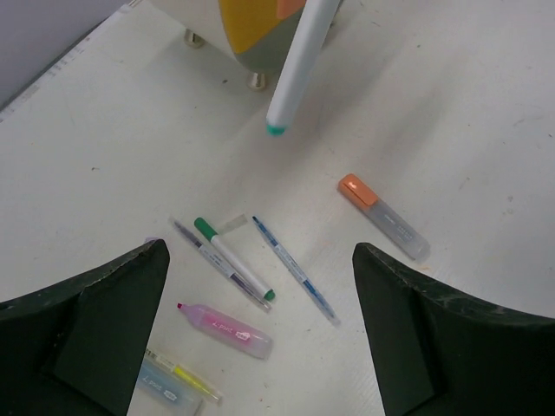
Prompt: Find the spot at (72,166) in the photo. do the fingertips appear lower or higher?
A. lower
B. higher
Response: A

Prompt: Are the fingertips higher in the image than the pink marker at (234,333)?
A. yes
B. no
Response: A

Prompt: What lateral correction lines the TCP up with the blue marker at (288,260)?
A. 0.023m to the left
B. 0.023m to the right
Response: B

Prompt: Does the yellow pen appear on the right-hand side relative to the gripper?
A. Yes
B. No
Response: B

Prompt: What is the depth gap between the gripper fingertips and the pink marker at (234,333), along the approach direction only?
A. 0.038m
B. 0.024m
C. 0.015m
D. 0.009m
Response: A

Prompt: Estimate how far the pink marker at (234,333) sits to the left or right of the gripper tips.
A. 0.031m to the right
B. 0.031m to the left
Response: B

